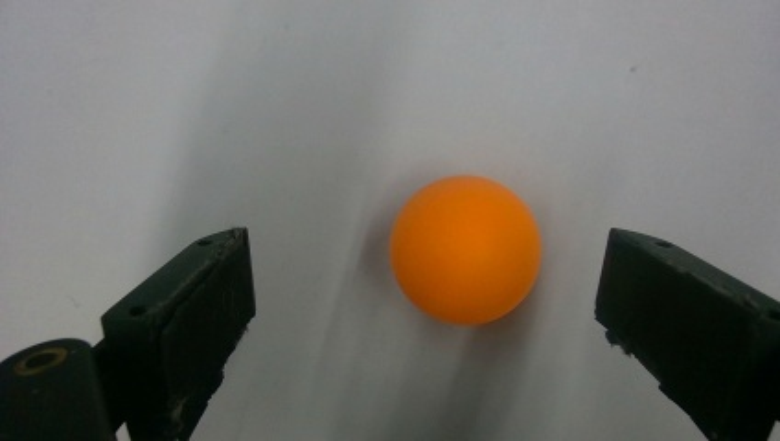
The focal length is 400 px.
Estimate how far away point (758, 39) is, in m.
0.119
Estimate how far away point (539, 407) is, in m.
0.128
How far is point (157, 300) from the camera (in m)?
0.063
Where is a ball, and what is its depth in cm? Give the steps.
Location: (466, 248)
Opposite edges: (390, 249), (541, 249)
Apparent size = 541 - 390 = 151 px
Real size: about 3.9 cm
Depth = focal length * real size / apparent size = 400 * 3.9 / 151 = 10.3 cm
